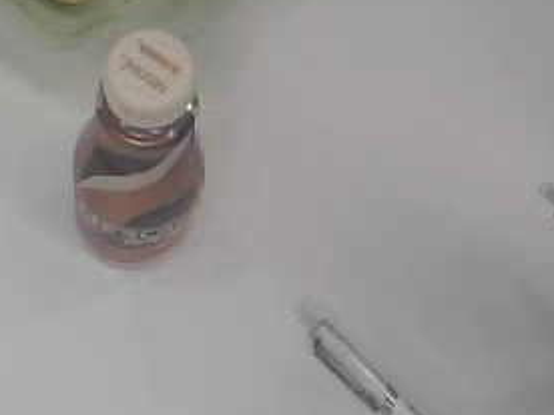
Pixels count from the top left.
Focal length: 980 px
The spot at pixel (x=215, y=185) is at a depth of 50.2 cm.
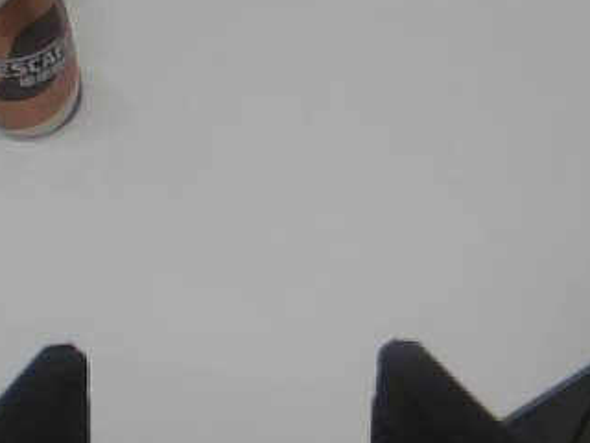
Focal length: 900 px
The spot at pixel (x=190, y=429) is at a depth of 42.0 cm.
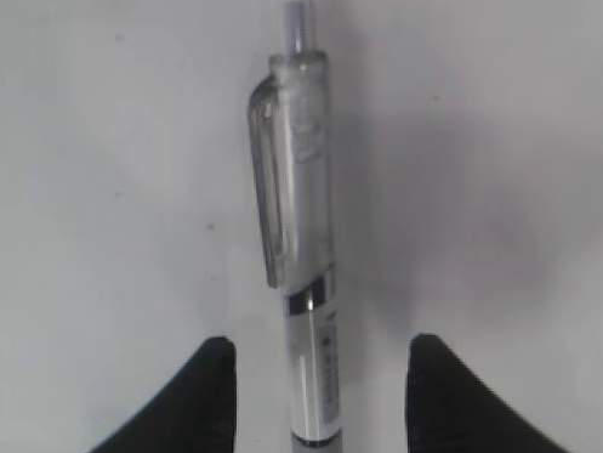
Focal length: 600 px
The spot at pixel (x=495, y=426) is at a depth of 8.4 cm.
